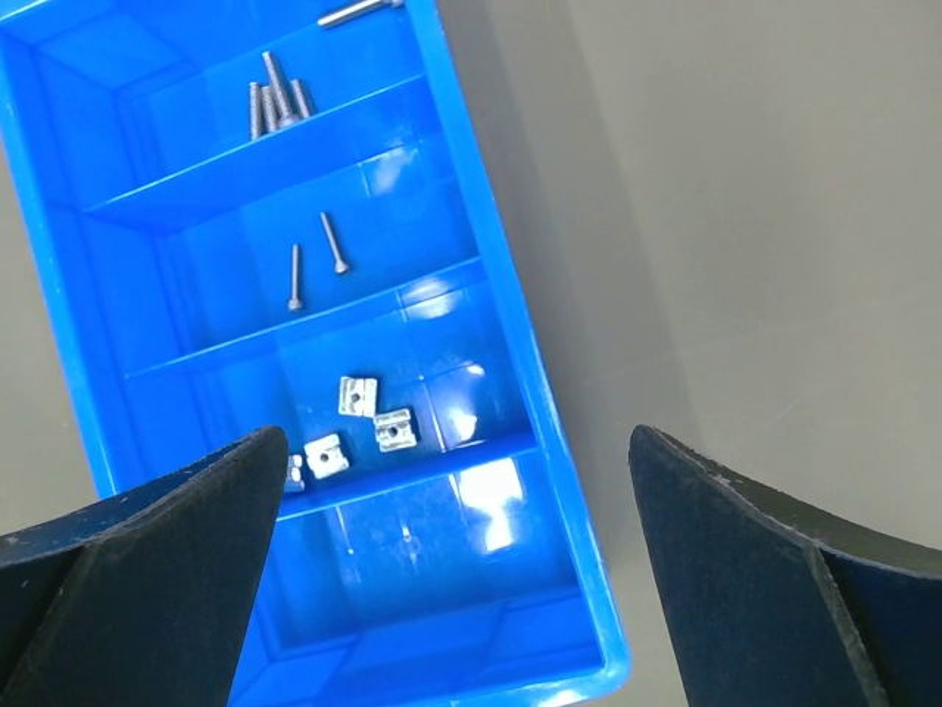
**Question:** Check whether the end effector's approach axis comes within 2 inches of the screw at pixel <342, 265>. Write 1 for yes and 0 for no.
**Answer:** 0

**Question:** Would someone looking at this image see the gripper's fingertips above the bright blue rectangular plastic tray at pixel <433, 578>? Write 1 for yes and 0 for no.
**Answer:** 1

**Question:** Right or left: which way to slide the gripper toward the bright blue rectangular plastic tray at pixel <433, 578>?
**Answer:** Left

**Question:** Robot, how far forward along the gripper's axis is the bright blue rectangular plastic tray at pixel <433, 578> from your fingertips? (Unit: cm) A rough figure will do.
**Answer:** Roughly 3 centimeters

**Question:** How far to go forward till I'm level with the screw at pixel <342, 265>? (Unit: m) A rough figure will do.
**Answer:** Roughly 0.15 meters

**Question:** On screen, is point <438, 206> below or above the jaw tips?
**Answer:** Above

